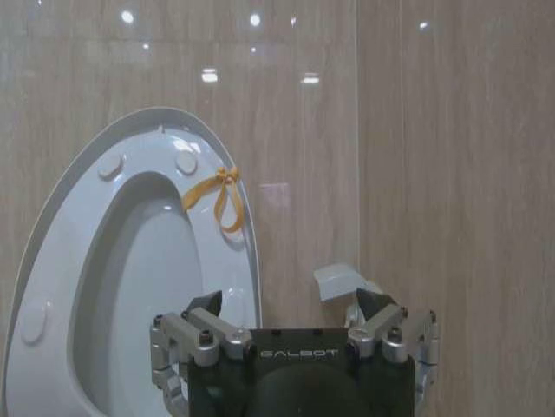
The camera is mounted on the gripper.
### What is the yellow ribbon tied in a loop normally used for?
A ribbon is normally used for tying or decorating things, and a loop of it can serve as a handle to pull.

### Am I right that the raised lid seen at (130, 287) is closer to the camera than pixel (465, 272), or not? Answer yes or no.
no

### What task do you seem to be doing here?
You seem to be handling a toilet seat in a bathroom, perhaps raising or lowering it.

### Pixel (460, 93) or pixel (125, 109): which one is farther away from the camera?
pixel (125, 109)

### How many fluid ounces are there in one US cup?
There are 8 US fluid ounces in one US cup.

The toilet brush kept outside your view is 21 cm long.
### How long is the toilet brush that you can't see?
21 cm.

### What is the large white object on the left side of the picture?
It is a toilet with its seat raised.

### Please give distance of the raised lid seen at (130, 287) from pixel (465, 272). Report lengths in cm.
around 53.9 centimeters

